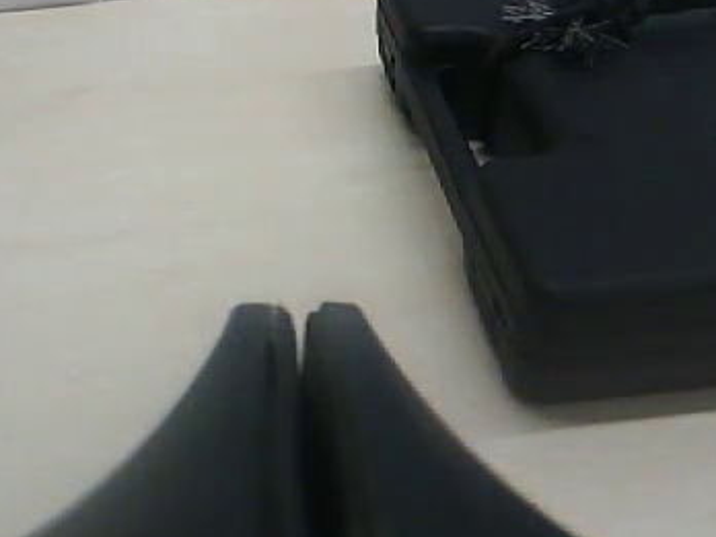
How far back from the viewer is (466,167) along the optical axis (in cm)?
40.9

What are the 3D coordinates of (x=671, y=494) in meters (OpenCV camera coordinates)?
(0.102, 0.072, 0.348)

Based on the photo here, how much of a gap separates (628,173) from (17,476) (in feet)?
0.803

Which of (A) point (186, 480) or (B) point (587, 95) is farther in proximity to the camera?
(B) point (587, 95)

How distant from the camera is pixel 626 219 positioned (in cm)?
36.7

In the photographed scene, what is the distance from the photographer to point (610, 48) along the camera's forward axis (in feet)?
1.518

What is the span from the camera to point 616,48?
463 millimetres

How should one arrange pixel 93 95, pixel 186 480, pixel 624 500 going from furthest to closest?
pixel 93 95 > pixel 624 500 > pixel 186 480

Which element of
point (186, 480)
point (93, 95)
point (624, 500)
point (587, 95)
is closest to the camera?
point (186, 480)

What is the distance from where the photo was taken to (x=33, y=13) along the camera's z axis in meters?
0.632

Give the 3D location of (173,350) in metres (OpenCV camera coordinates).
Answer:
(-0.071, 0.032, 0.395)

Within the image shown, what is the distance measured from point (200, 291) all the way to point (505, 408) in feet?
0.438

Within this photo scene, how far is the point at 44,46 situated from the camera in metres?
0.596

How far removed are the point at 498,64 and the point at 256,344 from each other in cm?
37.8

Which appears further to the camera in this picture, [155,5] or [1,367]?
[155,5]

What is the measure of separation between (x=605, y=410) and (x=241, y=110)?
0.259 m

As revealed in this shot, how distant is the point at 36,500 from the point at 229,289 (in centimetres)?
11.9

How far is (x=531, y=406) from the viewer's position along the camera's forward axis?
0.376m

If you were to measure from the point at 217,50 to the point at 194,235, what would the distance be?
0.182m

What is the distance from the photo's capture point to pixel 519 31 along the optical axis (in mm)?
461

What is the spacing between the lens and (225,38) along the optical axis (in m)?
0.604

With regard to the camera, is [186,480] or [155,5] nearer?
[186,480]

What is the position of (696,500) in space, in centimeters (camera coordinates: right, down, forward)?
(10.9, 7.4, 34.6)
